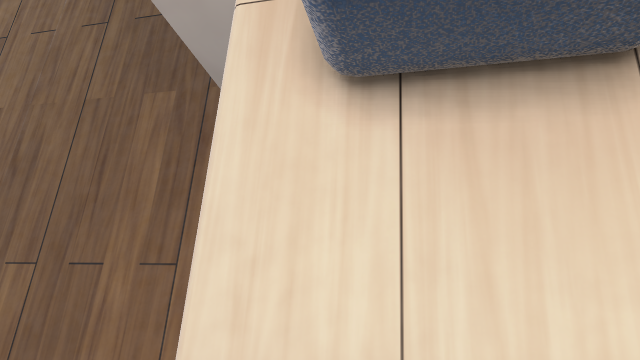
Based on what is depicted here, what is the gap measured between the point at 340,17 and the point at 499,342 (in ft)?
0.799

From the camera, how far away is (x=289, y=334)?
337 mm

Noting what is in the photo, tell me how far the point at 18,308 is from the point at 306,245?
1.502 meters

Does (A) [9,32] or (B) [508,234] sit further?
(A) [9,32]

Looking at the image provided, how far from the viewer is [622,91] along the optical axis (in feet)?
1.134

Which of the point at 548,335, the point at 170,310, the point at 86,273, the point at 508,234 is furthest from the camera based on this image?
the point at 86,273

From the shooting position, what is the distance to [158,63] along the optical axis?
1.736m

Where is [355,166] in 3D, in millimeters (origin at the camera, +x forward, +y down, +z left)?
(376, -11, -29)

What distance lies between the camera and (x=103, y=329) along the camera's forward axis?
136.5cm

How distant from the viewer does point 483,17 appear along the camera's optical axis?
0.313 meters

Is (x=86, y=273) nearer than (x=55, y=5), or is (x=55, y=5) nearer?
(x=86, y=273)

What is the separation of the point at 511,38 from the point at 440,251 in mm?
161

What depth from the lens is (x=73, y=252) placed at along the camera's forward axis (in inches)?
59.00

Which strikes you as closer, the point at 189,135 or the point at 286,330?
the point at 286,330

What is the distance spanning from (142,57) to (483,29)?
1.690 metres

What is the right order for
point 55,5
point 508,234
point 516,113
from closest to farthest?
point 508,234 < point 516,113 < point 55,5

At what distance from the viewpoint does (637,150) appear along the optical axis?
32.7 centimetres

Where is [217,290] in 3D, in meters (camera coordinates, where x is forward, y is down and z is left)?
(0.364, 0.087, 0.081)

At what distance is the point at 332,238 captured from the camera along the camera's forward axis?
35.8 cm

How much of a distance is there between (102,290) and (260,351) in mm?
1266

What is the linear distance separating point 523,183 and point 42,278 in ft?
5.207

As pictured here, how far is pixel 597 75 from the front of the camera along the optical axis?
0.355 meters

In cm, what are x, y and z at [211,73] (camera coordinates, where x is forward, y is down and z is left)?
(129.1, -29.8, 30.4)
